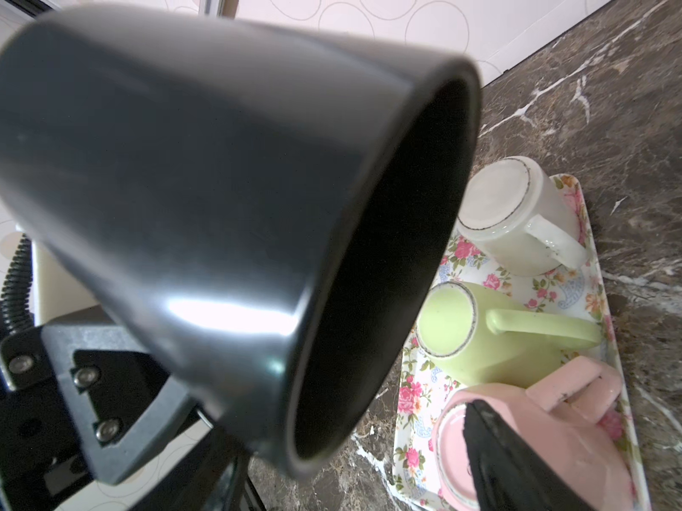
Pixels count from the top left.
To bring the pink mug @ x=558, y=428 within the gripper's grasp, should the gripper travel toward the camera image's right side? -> yes
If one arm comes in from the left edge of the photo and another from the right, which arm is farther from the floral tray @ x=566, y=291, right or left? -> left
